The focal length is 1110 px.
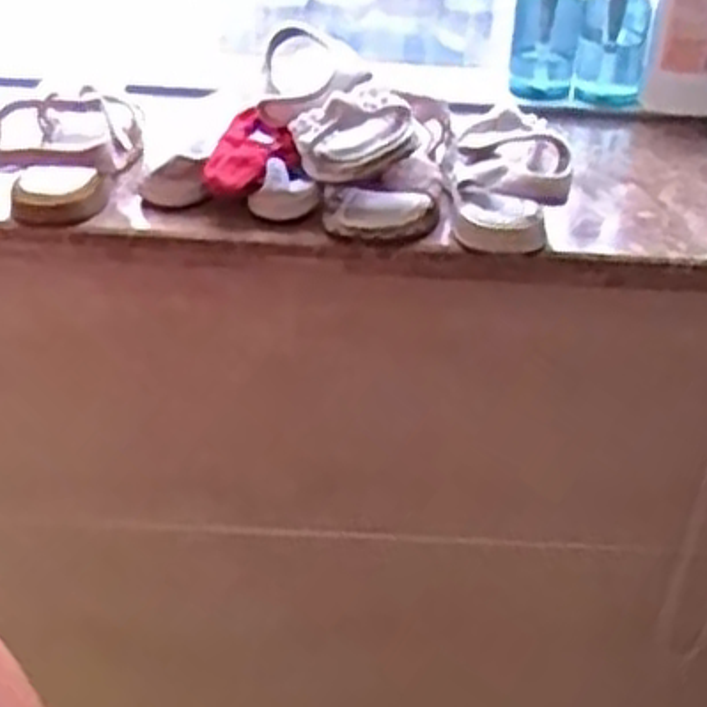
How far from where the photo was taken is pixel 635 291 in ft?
2.521

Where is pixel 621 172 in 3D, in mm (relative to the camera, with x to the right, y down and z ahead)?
(215, -146, 886)

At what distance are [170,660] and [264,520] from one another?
160 mm

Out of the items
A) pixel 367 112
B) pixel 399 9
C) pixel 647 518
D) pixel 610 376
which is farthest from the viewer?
pixel 399 9

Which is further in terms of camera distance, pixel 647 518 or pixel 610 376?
pixel 647 518

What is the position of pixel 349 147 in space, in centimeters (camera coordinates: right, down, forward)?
(-0.2, -14.2, 77.0)

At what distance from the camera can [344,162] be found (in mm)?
757

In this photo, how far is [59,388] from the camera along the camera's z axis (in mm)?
917

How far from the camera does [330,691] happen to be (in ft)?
3.685

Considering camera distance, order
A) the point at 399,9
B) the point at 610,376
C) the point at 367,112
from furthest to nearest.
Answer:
the point at 399,9 → the point at 610,376 → the point at 367,112

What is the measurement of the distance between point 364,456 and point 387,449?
0.070ft

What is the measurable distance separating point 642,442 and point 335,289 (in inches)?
10.97

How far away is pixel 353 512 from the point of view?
0.954m

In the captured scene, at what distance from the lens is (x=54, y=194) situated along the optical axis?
793mm

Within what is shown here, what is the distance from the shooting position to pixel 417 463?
35.89 inches

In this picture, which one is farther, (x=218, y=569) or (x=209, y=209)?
(x=218, y=569)

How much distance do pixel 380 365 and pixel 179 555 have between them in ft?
0.855

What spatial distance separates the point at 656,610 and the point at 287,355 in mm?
470

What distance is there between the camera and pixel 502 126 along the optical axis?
0.837 m

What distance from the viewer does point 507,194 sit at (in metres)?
0.761

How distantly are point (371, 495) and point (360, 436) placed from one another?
0.061m

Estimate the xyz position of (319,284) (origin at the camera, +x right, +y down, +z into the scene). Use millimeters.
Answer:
(-25, -51, 828)

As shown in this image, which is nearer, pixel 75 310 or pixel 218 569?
pixel 75 310
